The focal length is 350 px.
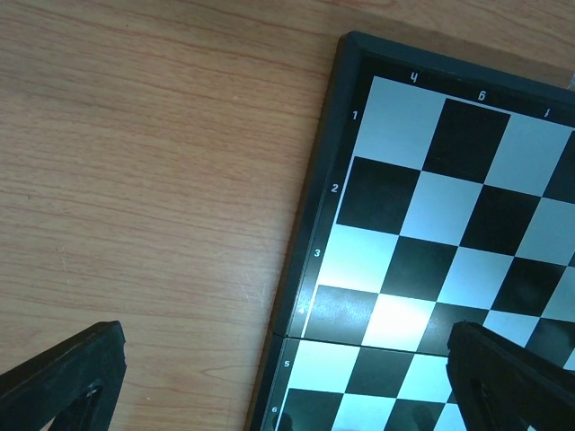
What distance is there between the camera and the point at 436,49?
155 millimetres

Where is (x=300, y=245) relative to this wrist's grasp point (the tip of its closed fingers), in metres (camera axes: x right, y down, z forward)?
(0.007, -0.021, 0.069)

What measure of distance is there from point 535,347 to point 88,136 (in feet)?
0.838

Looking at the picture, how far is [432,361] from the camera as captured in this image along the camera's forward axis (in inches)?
7.56

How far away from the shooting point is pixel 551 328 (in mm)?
192

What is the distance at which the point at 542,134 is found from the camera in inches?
6.10

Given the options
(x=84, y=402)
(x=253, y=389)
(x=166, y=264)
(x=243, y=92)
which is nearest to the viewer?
(x=84, y=402)

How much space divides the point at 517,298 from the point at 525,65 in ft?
0.381

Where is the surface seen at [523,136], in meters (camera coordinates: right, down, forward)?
(0.106, -0.036, 0.154)

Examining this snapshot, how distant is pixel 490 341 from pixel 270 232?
0.114 m

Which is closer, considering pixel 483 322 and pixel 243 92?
pixel 243 92

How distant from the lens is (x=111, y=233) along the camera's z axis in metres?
0.168

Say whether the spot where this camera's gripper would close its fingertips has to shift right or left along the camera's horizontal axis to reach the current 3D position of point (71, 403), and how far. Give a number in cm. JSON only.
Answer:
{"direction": "left", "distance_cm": 4.9}

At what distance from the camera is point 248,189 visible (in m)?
0.168

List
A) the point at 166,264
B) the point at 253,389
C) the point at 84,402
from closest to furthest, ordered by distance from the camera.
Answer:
the point at 84,402 < the point at 166,264 < the point at 253,389

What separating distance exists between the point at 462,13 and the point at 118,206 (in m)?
0.177

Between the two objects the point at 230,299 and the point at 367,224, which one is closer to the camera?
the point at 367,224

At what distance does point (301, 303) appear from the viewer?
0.173 m

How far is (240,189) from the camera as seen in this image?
0.167 metres

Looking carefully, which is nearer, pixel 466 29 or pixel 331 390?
pixel 466 29

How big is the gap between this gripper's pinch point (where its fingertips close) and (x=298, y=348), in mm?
93

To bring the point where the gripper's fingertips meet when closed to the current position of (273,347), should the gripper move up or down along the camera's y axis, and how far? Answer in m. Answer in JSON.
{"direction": "down", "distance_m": 0.033}

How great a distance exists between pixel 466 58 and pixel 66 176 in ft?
0.618

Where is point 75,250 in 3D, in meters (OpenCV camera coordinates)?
(-0.101, 0.016, 0.169)

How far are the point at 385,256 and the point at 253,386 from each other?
11.2cm

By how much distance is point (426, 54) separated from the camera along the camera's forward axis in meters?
0.140

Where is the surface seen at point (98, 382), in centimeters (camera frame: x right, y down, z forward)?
(-4.4, 3.9, 8.3)
